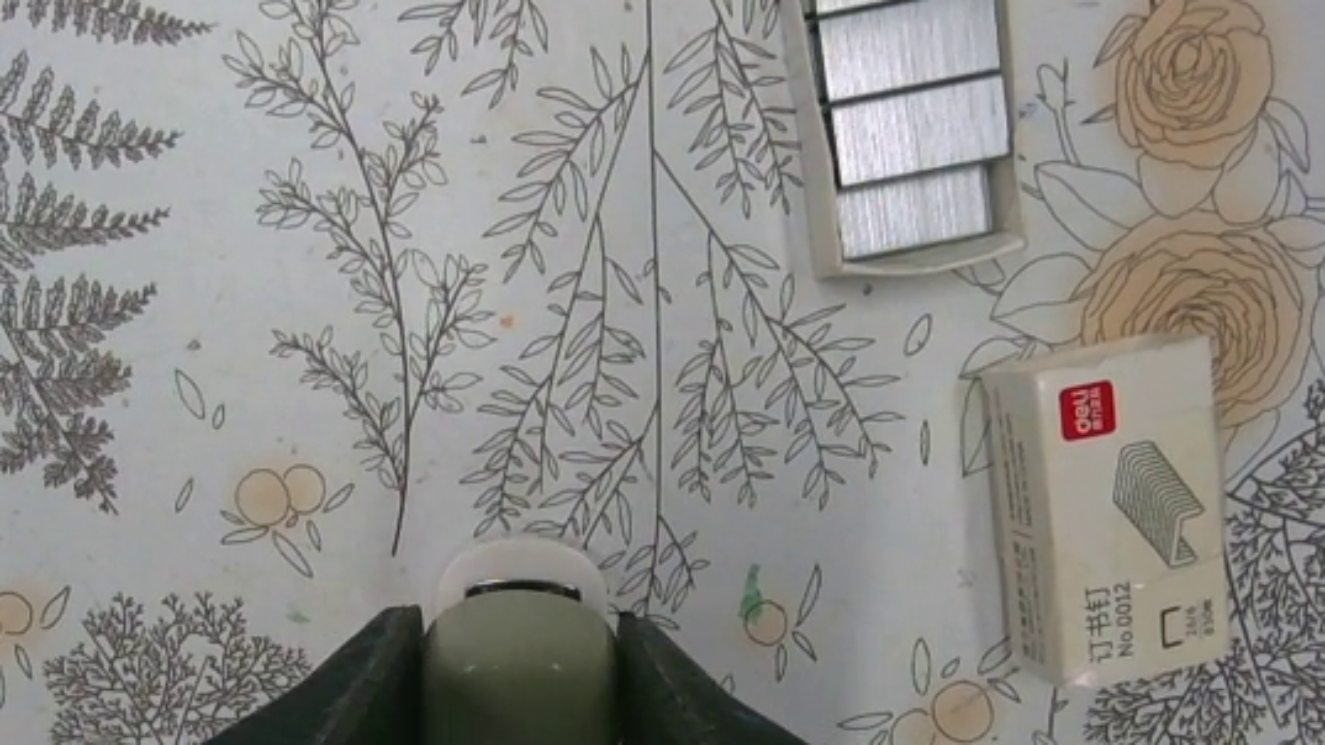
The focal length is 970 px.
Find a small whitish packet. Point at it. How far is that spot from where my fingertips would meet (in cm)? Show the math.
Where the fingertips would meet: pixel (519, 634), depth ≈ 14.9 cm
Small whitish packet: pixel (1104, 432), depth ≈ 15.1 cm
Ahead = object depth − fingertip depth = 15.1 − 14.9 = 0.2 cm
Right of the fingertips ≈ 9.2 cm
Down from the fingertips ≈ -3.1 cm
Straight-line distance = √(ahead² + right² + down²) = √(0.2² + 9.2² + (-3.1)²) = 9.7 cm
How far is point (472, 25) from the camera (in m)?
0.16
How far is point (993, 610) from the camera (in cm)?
17.7
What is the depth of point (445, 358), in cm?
16.7
